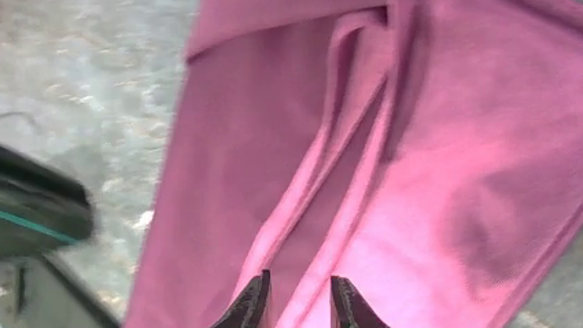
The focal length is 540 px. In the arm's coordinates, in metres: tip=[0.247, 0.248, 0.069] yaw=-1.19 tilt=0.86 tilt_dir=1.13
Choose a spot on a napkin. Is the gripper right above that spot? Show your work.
Napkin: at (487, 118)
Spot straight below the gripper: (402, 235)
Offset right in the image ≈ 0.028 m
Offset up in the image ≈ 0.044 m
Image right, in the arm's axes = (cos(yaw), sin(yaw)) = (cos(-1.19), sin(-1.19)) = (0.372, -0.928)
Image up, in the arm's axes = (-sin(yaw), cos(yaw)) = (0.928, 0.372)
Move = offset right × image right + offset up × image up = 0.028 × (0.372, -0.928) + 0.044 × (0.928, 0.372) = (0.051, -0.010) m
Target = tip + move = (0.247, 0.248) + (0.051, -0.010) = (0.298, 0.238) m
Length of the move = √(0.051² + (-0.010)²) = 0.052 m
Lined up (within 0.02 m)? 0.052 ≥ 0.02, so no
